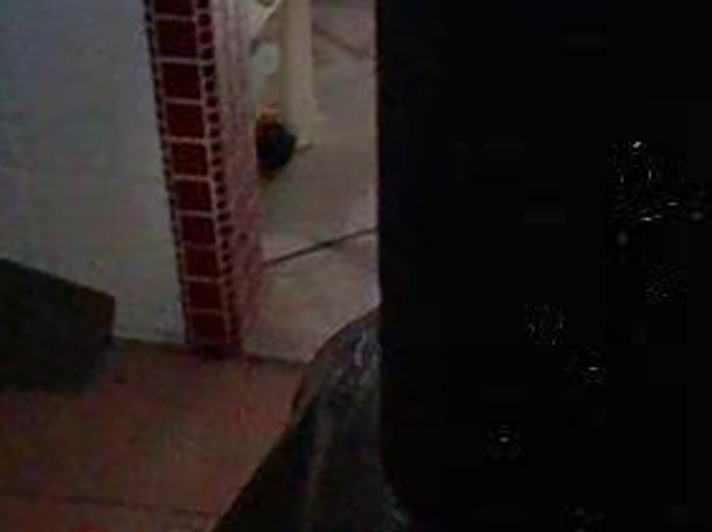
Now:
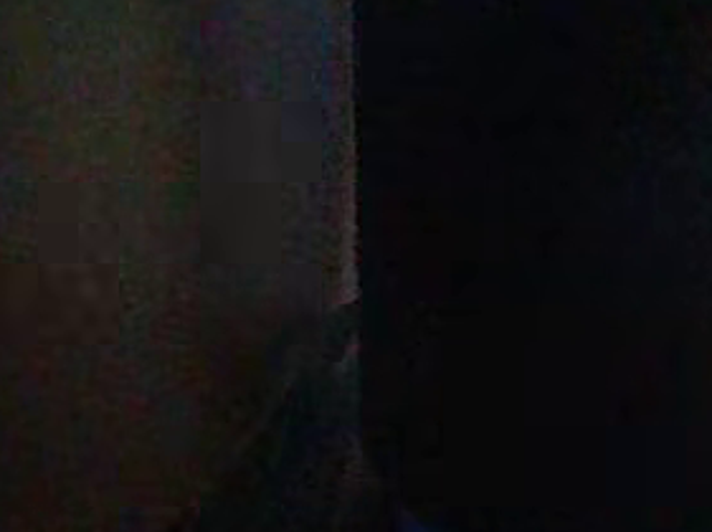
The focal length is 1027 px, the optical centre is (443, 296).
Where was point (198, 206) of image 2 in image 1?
out of view
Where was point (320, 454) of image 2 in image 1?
on the gripper
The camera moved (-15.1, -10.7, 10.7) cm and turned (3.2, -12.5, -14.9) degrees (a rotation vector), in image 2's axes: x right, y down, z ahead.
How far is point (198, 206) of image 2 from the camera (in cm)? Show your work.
Same point in image 1: out of view, so can't triangulate
Depth by eye ~ 91.9 cm
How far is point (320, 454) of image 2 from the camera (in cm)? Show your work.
Same point in image 1: it moves with the camera, so can't triangulate
Depth by eye ~ 6.6 cm
